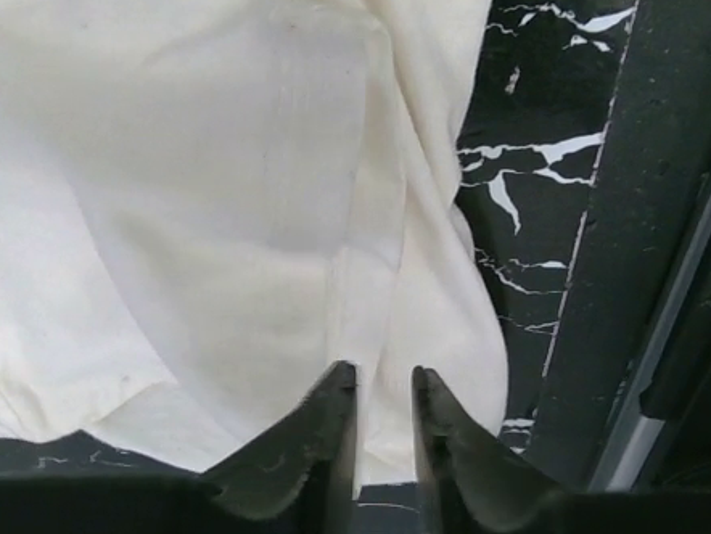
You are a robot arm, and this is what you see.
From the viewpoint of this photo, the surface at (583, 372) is 24.6 centimetres away.
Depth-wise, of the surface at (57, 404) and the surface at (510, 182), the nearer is the surface at (510, 182).
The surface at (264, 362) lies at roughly 20.5 centimetres from the camera.
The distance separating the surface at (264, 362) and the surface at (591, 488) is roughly 18.7 centimetres.
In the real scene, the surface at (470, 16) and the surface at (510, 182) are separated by 5.2 centimetres, point to point.
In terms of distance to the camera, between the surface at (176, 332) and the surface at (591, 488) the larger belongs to the surface at (591, 488).
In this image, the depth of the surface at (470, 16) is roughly 15.3 centimetres.
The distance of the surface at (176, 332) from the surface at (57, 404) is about 9.4 centimetres.
